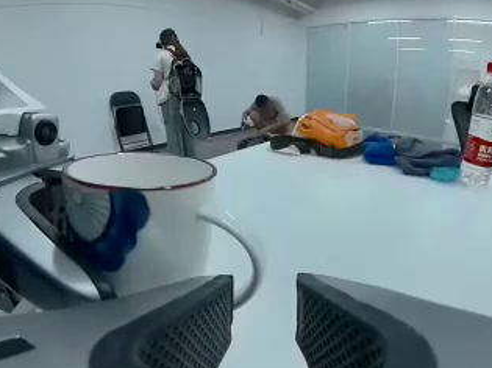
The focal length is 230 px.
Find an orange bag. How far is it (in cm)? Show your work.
Pixel: (330, 128)
Opposite edges: (297, 124), (361, 134)
Apparent span = √((361 - 297)² + (134 - 124)²) = 65 px
Physical span ≈ 16.1 cm
Depth = focal length · physical span / apparent span = 230 · 16.1 / 65 = 57.0 cm
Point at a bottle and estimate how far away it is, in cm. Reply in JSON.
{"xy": [472, 170], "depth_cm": 36.4}
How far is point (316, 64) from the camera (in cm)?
534.2
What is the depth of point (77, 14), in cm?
228.5
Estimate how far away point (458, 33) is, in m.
3.290
